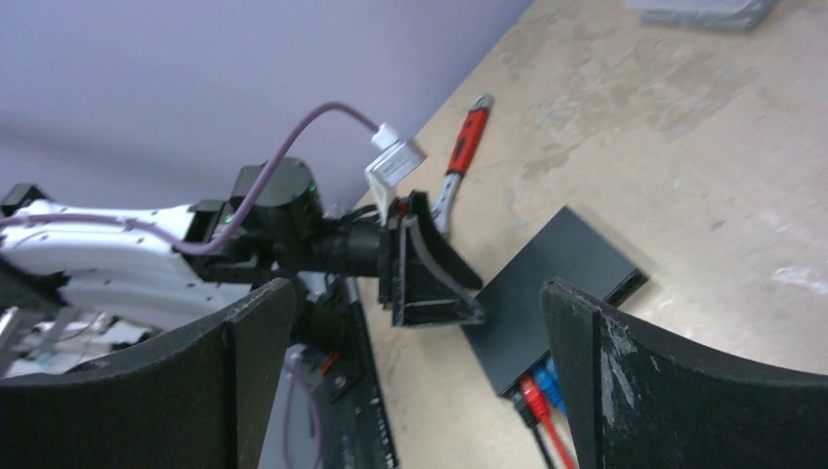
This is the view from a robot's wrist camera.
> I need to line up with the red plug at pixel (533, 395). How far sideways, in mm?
Right by 94 mm
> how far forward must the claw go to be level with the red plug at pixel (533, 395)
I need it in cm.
About 6.3 cm
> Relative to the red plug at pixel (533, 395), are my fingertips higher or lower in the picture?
Higher
